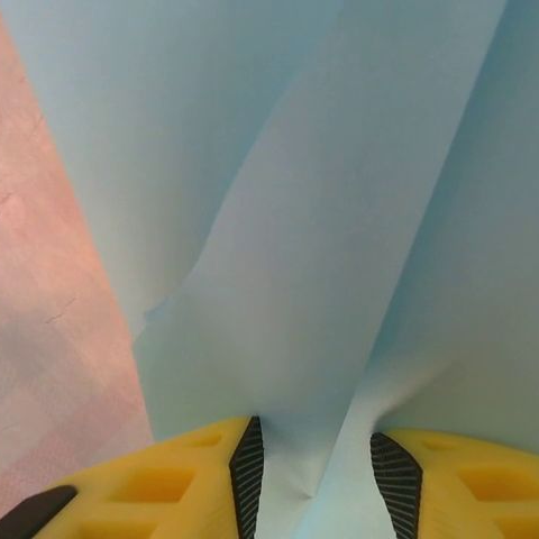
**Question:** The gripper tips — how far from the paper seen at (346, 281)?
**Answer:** About 4.0 cm.

